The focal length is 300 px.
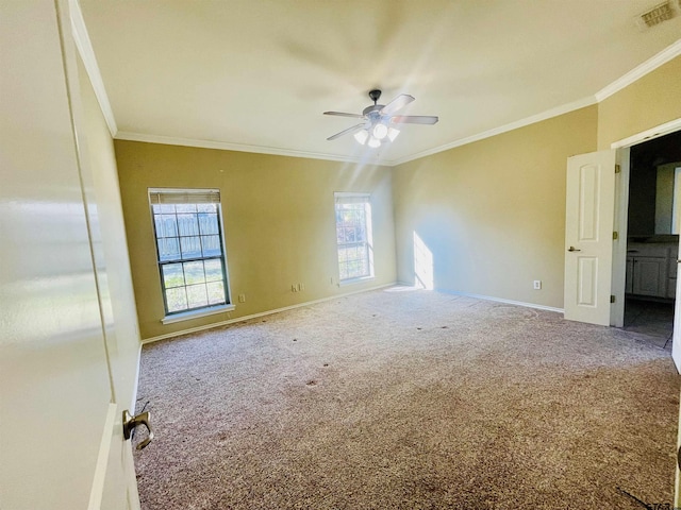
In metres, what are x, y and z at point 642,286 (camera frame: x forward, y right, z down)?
(4.25, 4.34, 0.45)

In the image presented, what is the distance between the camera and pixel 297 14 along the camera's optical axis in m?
1.88

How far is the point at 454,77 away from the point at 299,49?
1463 millimetres

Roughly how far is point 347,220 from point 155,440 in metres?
4.53

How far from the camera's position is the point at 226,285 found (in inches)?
175

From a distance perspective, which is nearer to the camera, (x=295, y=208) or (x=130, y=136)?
(x=130, y=136)

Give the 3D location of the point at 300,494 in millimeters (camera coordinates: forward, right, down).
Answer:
(1521, -205, 1236)

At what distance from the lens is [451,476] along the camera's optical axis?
1.57m

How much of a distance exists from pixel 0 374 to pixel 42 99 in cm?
46

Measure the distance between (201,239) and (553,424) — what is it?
170 inches

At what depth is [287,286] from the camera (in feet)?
16.4

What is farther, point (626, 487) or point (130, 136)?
point (130, 136)

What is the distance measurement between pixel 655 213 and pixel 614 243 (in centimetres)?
207

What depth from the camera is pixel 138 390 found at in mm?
2635

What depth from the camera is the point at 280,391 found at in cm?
248

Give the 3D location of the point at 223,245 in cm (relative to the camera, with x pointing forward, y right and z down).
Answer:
(436, -172, -13)

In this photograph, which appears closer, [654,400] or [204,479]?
[204,479]

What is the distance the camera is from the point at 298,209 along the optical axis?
5.06 meters

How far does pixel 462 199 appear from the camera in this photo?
16.3 feet

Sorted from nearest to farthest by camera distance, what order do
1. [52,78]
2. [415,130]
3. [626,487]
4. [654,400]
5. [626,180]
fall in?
[52,78] → [626,487] → [654,400] → [626,180] → [415,130]

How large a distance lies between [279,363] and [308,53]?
278 cm

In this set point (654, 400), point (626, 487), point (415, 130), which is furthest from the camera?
point (415, 130)

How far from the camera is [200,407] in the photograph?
234 cm
